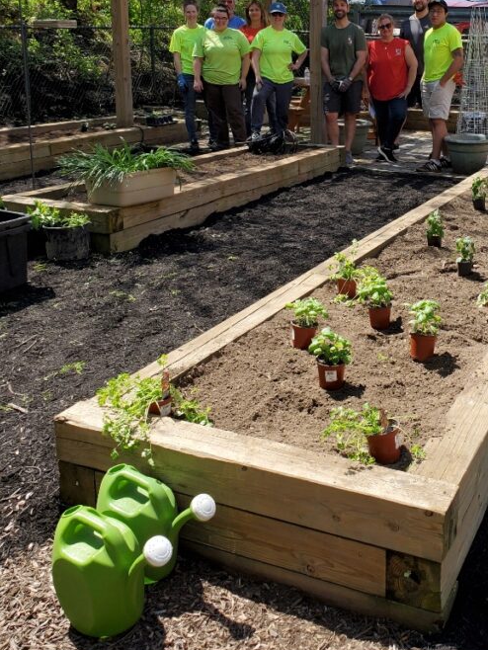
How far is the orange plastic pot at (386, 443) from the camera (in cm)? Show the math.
Edges: (387, 425), (387, 465)
True size ≈ 13.1 cm
Apparent size = 465 − 425 = 40 px
Focal length ≈ 810 px
Depth = focal length × true size ÷ apparent size = 810 × 13.1 ÷ 40 = 265.3 cm
